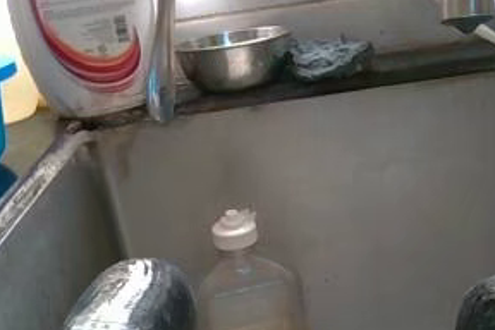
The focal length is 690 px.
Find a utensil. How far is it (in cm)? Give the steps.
Location: (232, 61)
Edge pixels: (185, 69), (288, 52)
Size in pixels = √((288 − 185)² + (69 − 52)²) = 104 px
True size ≈ 7.5 cm
Distance = focal length × true size / size in pixels = 690 × 7.5 / 104 = 49.8 cm
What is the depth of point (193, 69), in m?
0.484
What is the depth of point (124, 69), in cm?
47.1
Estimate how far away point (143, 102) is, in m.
0.486
